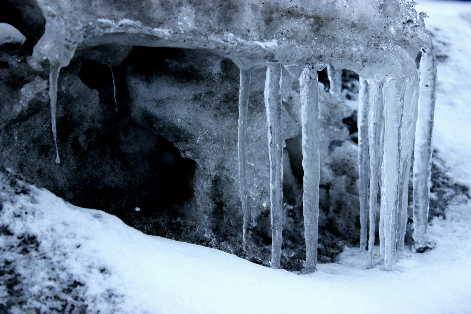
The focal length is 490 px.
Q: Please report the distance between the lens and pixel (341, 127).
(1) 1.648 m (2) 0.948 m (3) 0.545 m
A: (2)
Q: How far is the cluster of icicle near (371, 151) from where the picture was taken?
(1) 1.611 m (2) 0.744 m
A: (2)
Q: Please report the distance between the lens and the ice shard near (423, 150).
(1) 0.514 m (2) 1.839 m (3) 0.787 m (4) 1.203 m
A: (3)
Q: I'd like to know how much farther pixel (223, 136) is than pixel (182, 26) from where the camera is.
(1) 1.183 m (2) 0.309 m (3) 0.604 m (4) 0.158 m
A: (4)
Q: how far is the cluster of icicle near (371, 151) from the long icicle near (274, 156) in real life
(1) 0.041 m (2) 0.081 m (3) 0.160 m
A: (3)
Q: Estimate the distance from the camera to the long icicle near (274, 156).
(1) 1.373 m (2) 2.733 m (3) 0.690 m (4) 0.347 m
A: (3)
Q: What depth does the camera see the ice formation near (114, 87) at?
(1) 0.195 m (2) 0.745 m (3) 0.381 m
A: (2)
